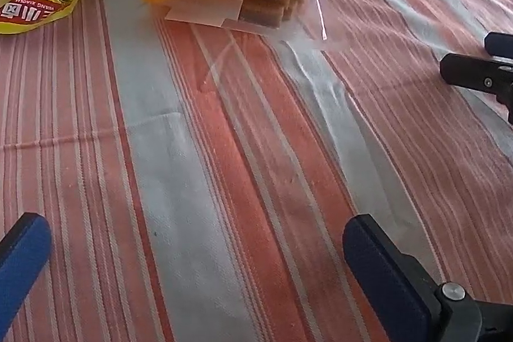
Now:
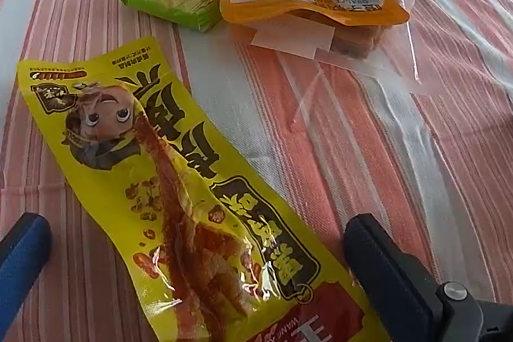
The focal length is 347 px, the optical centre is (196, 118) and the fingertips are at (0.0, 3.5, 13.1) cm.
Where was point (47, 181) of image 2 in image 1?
out of view
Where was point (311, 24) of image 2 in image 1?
out of view
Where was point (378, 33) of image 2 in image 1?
[289, 3]
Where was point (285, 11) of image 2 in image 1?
out of view
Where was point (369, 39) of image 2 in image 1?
[279, 8]
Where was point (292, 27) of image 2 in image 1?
[204, 2]
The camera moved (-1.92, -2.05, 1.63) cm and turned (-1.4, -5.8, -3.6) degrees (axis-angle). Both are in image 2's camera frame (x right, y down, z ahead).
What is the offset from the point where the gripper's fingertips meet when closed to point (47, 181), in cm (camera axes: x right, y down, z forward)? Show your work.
Match in image 1: out of view, so can't triangulate
Depth ≈ 12.2 cm
Right of the camera ≈ -5.7 cm
Down from the camera ≈ 2.4 cm
From the fingertips = (right, down, depth) - fingertips = (-5.7, 2.4, 12.2) - (0.0, 3.5, 13.1) = (-5.7, -1.1, -0.9) cm
Between the fingers? no
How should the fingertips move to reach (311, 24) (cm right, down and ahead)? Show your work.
Match in image 1: out of view, so can't triangulate
Depth ≈ 15.6 cm
Right of the camera ≈ 5.5 cm
Down from the camera ≈ -4.5 cm
From the fingertips = (right, down, depth) - fingertips = (5.5, -4.5, 15.6) - (0.0, 3.5, 13.1) = (5.5, -8.0, 2.5) cm
Between the fingers? no
